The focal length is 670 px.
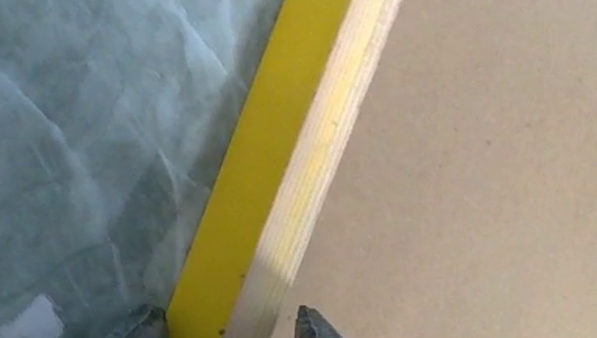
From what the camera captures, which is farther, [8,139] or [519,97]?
[519,97]

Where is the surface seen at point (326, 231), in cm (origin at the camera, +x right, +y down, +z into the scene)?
(0.7, 1.6, 17.3)

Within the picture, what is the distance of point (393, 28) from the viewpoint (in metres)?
0.172

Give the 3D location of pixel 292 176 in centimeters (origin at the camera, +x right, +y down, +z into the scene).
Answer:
(-0.2, 0.2, 14.3)

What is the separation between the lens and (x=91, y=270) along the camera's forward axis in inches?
5.24

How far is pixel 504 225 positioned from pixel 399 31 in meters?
0.092

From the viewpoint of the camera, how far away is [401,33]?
17.4 cm

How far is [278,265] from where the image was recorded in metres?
0.146

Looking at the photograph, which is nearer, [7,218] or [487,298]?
[7,218]

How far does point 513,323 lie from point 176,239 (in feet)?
0.531

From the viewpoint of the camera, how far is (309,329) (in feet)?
0.396

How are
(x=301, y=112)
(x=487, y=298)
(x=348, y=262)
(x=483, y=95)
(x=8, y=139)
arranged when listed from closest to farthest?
(x=8, y=139)
(x=301, y=112)
(x=348, y=262)
(x=483, y=95)
(x=487, y=298)

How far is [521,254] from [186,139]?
0.154 meters

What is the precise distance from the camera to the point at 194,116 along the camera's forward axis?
142 millimetres

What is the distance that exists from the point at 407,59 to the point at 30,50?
97mm

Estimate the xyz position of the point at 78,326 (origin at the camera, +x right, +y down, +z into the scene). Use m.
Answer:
(-0.045, 0.032, 0.134)

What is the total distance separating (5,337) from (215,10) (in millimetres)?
77

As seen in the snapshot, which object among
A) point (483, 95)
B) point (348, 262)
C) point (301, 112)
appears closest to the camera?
point (301, 112)

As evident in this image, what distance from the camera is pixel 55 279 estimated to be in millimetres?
128

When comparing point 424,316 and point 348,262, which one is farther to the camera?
point 424,316

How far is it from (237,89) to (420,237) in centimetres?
8.2

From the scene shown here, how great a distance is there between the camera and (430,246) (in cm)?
20.7

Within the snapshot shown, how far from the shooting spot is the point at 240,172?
0.482 feet
